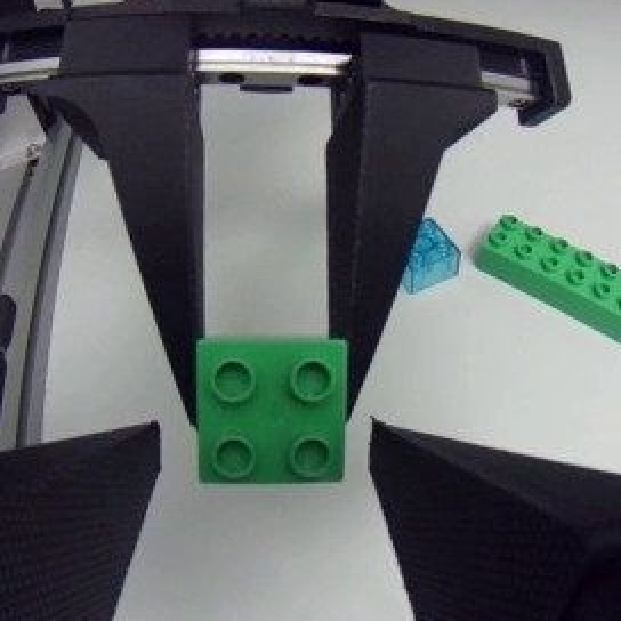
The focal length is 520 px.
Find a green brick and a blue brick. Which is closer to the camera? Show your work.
Green brick: pixel (270, 380), depth ≈ 10.4 cm
Blue brick: pixel (432, 268), depth ≈ 26.4 cm
Depths: 10.4 < 26.4
Closer to the camera: green brick
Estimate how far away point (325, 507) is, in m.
0.210
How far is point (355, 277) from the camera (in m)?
0.108
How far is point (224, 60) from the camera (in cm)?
11.6
